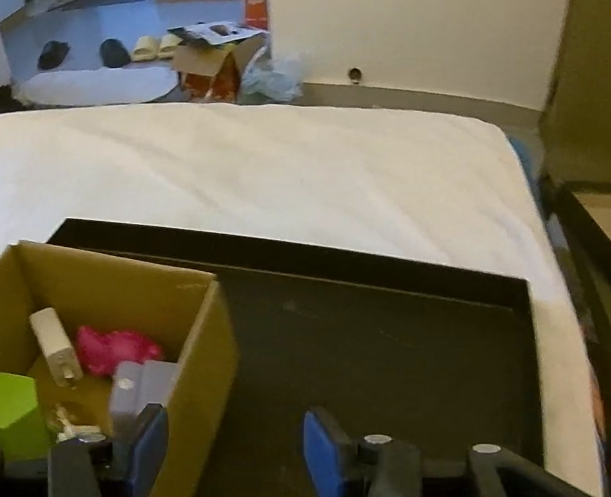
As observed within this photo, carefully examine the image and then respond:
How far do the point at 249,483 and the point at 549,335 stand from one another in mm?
242

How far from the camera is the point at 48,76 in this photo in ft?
5.502

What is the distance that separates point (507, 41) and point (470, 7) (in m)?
0.155

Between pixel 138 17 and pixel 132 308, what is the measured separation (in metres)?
2.324

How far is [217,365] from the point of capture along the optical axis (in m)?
0.268

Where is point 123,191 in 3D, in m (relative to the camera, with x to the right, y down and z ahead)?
(-0.180, -0.060, 0.483)

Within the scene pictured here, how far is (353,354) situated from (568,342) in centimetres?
16.8

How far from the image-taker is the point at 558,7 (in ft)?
4.033

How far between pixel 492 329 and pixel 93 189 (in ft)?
1.308

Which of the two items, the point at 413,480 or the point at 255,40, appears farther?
the point at 255,40

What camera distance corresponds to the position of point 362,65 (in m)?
1.448

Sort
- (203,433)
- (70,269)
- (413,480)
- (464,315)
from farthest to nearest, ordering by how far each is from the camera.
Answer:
(464,315) → (70,269) → (203,433) → (413,480)

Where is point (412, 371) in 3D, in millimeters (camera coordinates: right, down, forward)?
(75, 83, 337)

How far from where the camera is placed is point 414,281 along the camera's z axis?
383 millimetres

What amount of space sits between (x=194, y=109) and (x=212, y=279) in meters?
0.390

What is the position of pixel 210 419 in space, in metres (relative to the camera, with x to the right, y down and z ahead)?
(-0.050, 0.091, 0.257)

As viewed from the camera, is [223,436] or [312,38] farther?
[312,38]

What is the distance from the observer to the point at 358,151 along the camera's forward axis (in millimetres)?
529

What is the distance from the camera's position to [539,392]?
29.0cm

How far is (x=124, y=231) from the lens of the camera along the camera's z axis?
40.8cm

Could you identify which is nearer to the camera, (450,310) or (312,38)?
(450,310)

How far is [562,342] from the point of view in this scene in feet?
1.126

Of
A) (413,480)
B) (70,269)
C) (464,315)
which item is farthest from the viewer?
(464,315)
